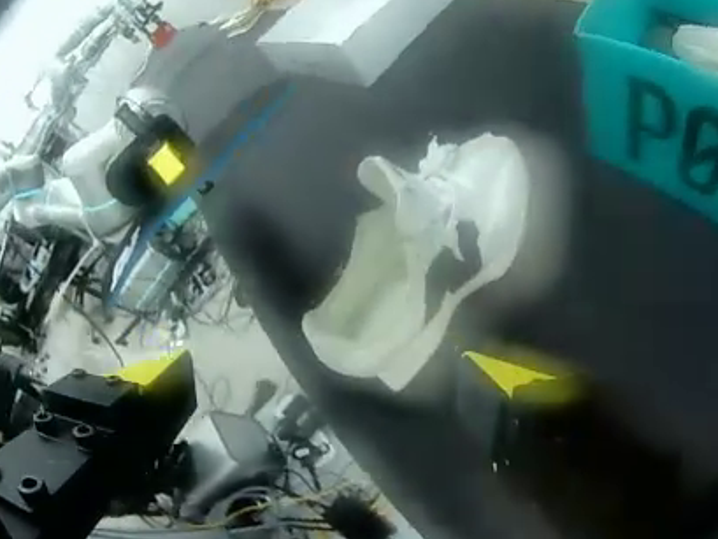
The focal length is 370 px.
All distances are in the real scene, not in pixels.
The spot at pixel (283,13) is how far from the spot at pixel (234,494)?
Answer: About 1649 mm.
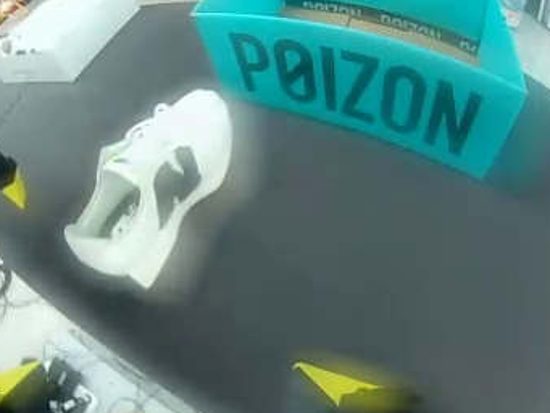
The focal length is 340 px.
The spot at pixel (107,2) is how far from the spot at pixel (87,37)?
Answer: About 112 mm.
